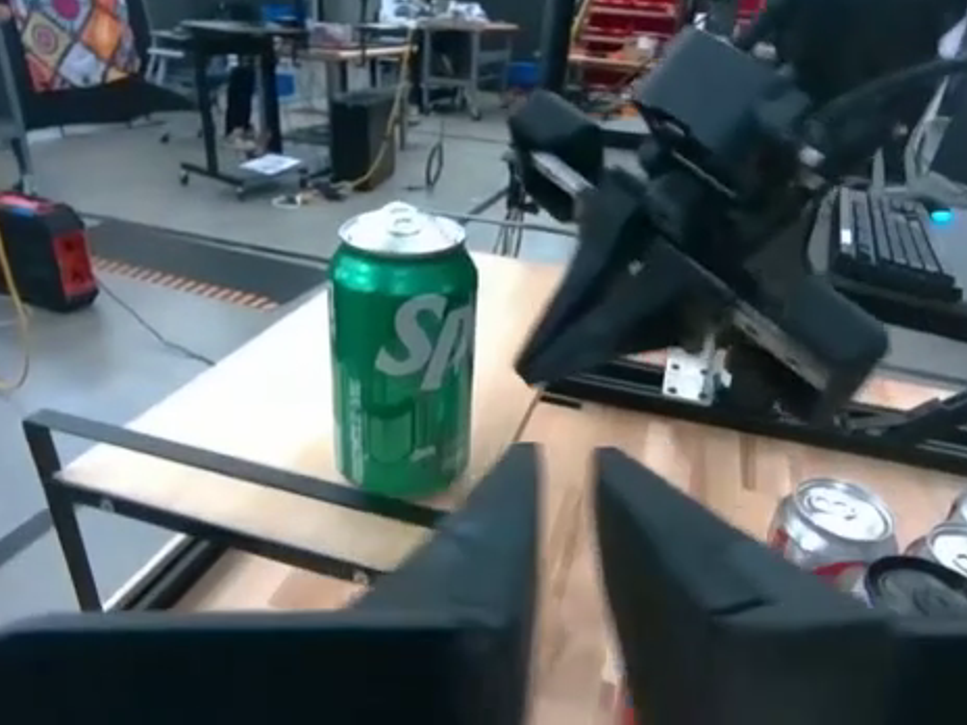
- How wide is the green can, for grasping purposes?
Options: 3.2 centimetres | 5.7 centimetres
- 5.7 centimetres
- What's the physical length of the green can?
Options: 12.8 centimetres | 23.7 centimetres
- 12.8 centimetres
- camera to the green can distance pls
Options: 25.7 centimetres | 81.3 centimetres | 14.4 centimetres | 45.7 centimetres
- 25.7 centimetres
